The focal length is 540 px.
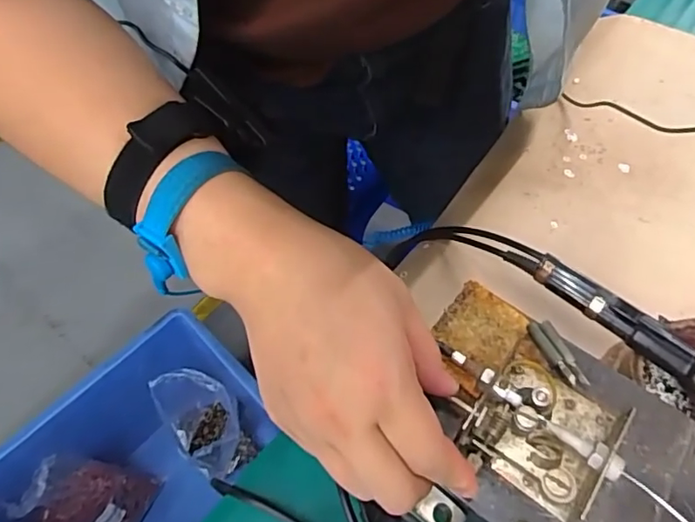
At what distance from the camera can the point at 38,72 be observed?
0.883 feet

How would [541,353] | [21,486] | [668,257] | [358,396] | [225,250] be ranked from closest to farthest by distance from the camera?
[358,396] → [225,250] → [541,353] → [668,257] → [21,486]

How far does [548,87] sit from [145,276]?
107.6 centimetres

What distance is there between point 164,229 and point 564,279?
10.09 inches

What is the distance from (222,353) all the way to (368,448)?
69.3cm

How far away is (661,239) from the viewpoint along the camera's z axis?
0.441m

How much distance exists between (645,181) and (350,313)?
35.6cm

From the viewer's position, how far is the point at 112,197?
0.928 ft

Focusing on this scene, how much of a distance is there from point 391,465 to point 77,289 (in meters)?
1.202

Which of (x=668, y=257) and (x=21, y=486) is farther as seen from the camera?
(x=21, y=486)

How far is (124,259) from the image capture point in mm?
1300

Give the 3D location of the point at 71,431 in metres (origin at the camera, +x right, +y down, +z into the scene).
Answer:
(-0.463, 0.279, 0.938)

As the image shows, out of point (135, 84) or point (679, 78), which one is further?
point (679, 78)

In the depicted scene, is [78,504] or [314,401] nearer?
[314,401]

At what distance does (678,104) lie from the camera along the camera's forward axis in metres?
0.528

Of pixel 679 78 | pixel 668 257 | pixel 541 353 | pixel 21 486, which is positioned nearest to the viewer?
pixel 541 353

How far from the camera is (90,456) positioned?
0.988 meters

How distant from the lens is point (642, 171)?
1.565 ft

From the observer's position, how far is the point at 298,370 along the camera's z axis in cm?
25.2

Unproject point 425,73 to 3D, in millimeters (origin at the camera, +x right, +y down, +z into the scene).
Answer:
(71, -171, 478)

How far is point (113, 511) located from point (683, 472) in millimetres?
912

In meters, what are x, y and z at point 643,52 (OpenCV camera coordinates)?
(0.314, -0.222, 0.558)

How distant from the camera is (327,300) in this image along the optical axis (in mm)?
250
